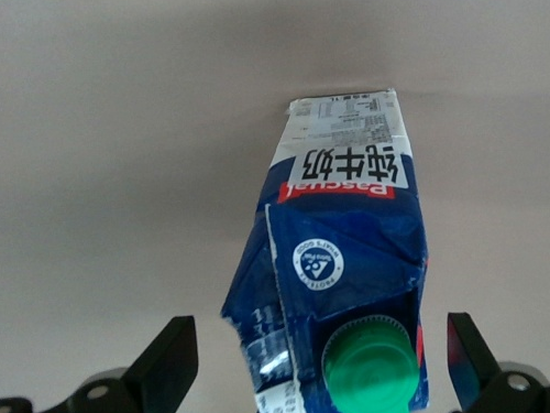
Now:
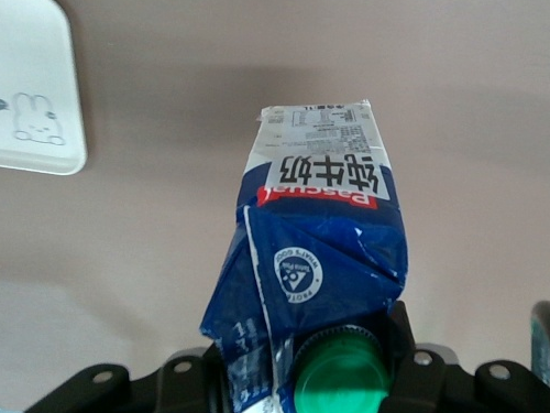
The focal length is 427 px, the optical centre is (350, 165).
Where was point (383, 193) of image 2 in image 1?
moved
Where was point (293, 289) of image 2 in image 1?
moved
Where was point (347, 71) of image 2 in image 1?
[156, 170]
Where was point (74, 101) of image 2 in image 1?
out of view
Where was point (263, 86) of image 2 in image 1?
[59, 214]
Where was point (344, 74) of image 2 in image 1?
[155, 175]
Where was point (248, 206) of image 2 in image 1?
moved
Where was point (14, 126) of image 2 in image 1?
out of view
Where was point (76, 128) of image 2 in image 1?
out of view
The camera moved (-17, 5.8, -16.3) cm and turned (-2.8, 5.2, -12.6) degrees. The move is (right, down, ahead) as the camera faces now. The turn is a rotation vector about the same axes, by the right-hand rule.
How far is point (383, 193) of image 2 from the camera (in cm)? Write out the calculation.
Same point in image 1: it moved, so can't triangulate
Depth by eye ≈ 15.9 cm
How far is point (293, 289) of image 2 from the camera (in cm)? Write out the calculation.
Same point in image 1: it moved, so can't triangulate
Depth by eye ≈ 13.0 cm
